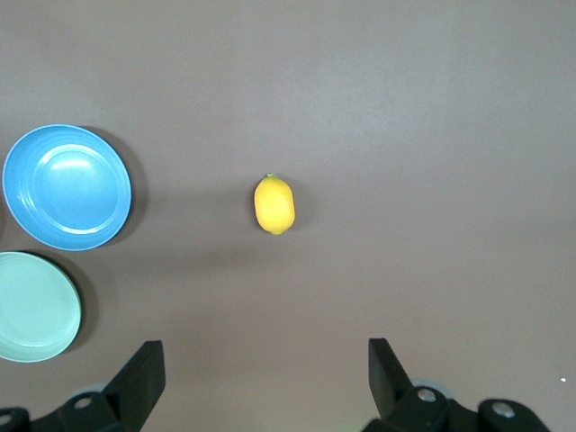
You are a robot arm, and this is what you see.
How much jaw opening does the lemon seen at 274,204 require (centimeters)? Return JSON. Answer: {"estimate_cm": 6.0}
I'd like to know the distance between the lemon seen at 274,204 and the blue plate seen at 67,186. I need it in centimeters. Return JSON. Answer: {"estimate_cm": 34.0}
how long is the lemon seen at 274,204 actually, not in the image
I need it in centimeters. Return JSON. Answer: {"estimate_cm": 9.3}
